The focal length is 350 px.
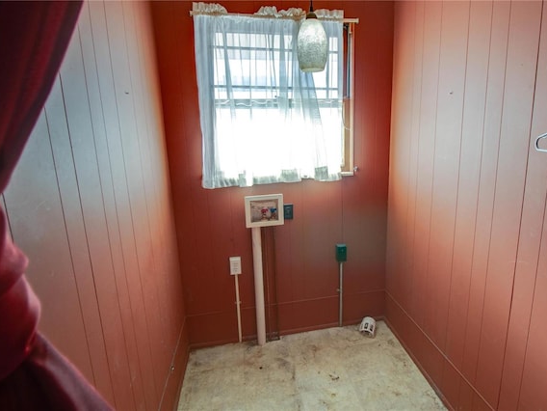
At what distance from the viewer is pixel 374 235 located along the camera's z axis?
8.59ft

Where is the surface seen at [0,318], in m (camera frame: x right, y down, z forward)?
(-0.41, 0.17, 0.54)

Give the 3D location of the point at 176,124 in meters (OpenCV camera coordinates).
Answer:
(-0.61, -0.51, 2.22)

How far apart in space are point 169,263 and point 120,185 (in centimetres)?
87

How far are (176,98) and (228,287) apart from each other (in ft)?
4.39

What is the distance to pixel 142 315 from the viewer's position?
5.11 ft

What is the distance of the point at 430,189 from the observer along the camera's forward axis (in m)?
2.01

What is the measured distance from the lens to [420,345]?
7.31ft

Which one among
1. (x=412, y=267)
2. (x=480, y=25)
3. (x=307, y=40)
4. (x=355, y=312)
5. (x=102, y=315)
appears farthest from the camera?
(x=355, y=312)

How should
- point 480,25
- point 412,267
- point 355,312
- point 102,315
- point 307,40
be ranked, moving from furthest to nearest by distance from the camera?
point 355,312, point 412,267, point 307,40, point 480,25, point 102,315

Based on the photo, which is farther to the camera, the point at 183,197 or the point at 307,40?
the point at 183,197

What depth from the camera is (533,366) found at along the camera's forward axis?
4.49 feet

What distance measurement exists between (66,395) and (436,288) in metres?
1.93

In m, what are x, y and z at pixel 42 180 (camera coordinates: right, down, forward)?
(-0.56, -0.06, 0.86)

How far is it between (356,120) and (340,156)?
28 cm

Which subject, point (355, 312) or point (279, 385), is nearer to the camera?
point (279, 385)

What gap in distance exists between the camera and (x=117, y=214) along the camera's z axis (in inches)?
53.2

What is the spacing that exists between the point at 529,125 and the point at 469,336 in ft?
3.50

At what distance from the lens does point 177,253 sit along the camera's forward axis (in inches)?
94.1

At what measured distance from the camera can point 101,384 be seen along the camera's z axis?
3.65ft

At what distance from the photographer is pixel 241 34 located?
2.08m

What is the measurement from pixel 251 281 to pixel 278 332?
47 centimetres

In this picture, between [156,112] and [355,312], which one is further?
[355,312]
